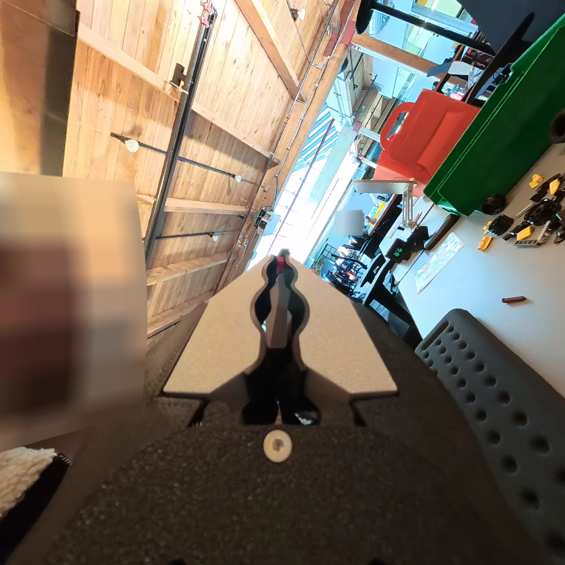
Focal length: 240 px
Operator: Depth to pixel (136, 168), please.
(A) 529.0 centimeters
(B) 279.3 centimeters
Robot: (B) 279.3 centimeters
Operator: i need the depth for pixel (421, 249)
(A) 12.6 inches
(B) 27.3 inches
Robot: (B) 27.3 inches
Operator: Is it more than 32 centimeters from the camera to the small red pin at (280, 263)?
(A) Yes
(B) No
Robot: (B) No
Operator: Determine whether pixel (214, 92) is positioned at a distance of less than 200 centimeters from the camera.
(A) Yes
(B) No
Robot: (B) No
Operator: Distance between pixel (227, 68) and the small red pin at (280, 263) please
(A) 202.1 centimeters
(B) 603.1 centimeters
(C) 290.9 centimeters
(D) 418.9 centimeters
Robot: (D) 418.9 centimeters
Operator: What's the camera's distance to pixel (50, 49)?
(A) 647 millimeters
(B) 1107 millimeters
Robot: (B) 1107 millimeters
